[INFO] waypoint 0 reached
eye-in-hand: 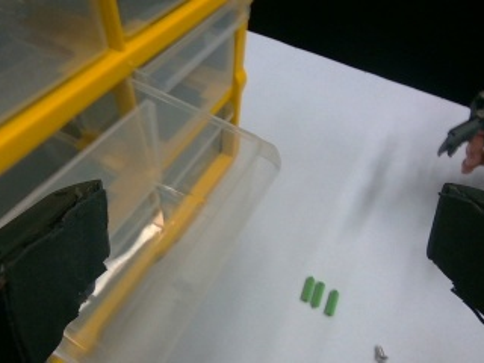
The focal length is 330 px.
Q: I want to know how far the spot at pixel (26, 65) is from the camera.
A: 13.0 cm
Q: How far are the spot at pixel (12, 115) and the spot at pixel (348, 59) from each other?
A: 56.4 cm
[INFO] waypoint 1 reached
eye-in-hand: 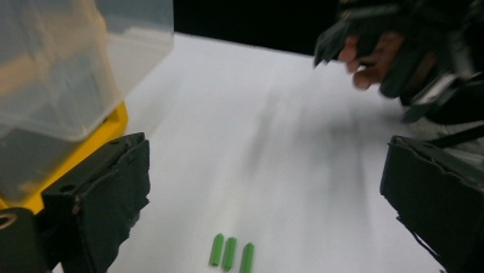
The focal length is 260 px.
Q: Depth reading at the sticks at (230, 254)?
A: 20.7 cm
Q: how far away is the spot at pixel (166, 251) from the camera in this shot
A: 20.5 cm
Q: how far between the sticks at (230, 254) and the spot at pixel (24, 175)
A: 16.6 cm
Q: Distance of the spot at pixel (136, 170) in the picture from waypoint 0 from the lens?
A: 20.3 cm
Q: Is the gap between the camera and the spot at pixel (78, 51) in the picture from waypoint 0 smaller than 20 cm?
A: yes
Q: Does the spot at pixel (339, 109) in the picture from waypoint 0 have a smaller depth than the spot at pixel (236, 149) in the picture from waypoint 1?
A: no
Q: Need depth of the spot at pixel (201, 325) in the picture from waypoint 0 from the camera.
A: 29.0 cm
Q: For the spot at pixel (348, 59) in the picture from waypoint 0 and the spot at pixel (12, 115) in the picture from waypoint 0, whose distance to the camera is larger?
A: the spot at pixel (348, 59) in the picture from waypoint 0
